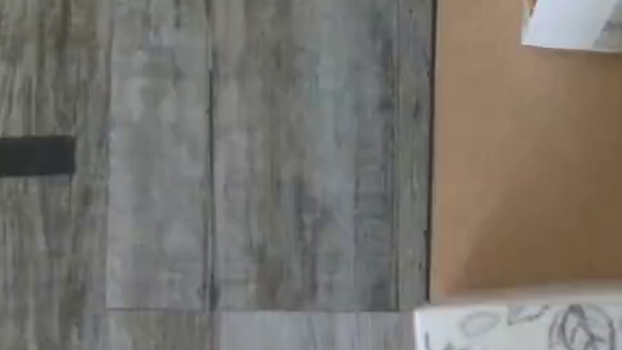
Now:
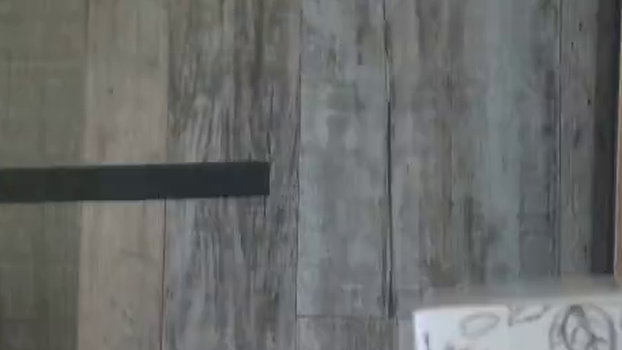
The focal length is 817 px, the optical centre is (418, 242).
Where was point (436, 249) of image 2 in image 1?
[263, 234]
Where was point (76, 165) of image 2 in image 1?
out of view
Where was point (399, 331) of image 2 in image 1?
[222, 325]
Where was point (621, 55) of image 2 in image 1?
[436, 14]
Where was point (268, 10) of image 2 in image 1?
out of view
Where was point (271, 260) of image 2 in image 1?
[78, 247]
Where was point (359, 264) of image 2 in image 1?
[177, 251]
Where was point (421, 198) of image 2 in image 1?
[246, 177]
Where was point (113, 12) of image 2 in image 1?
out of view
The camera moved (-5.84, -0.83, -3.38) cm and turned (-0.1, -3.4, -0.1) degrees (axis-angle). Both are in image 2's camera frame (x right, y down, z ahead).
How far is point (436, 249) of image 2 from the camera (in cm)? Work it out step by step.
In image 1: (263, 234)
Lens distortion: small
Corrected for the turn = (263, 234) rotated by (0.1, 3.4, 0.1) degrees = (313, 232)
Parallax in x = 313 - 436 = -123 px
Pixels from centre = 313 - 418 = -105 px
Depth = (focal length * move right - pixels from centre * move ahead) / parallax = (817 * (-5.84) - (-105) * (-3.38)) / (-123) = (-4771.28 - 354.9) / (-123) = -5126.18 / (-123) = 41.7 cm
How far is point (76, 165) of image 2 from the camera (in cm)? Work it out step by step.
In image 1: out of view, so can't triangulate
Depth by eye ~ 44.0 cm
